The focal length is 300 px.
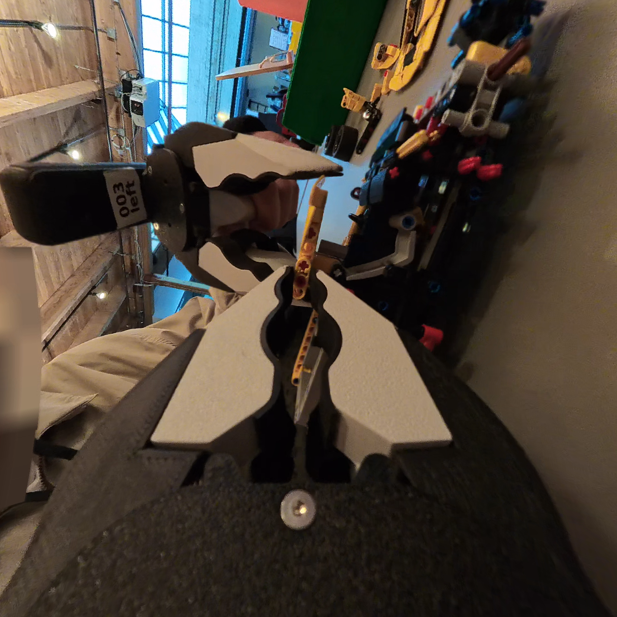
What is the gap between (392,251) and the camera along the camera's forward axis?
0.447ft

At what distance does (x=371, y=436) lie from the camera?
2.59 inches

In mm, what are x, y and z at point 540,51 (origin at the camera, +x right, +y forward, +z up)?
(107, 137, 118)

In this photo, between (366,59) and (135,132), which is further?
(135,132)

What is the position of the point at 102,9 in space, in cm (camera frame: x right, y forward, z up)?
(-263.7, 372.1, 382.3)

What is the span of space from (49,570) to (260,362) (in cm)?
5.2

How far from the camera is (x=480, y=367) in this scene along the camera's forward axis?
0.135 meters

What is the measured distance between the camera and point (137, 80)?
3982 millimetres

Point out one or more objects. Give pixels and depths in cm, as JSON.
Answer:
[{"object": "black wheel", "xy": [343, 140], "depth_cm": 40.5}, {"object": "thin yellow holed beam", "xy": [308, 239], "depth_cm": 14.3}, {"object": "green board", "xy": [337, 30], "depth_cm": 41.3}, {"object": "loose yellow body panel", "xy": [419, 15], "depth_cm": 25.0}]

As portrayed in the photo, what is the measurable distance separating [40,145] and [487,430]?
200.24 inches

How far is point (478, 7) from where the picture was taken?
5.07 inches

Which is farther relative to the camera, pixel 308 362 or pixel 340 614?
pixel 308 362

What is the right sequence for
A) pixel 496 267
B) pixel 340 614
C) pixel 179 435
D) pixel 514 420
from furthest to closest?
pixel 496 267 > pixel 514 420 > pixel 179 435 > pixel 340 614

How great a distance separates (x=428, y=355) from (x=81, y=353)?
51.0 centimetres

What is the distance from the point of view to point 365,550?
4.6 cm

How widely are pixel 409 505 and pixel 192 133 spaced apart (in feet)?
0.693

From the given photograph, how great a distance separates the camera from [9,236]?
3.268 metres

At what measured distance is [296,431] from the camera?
0.969 ft
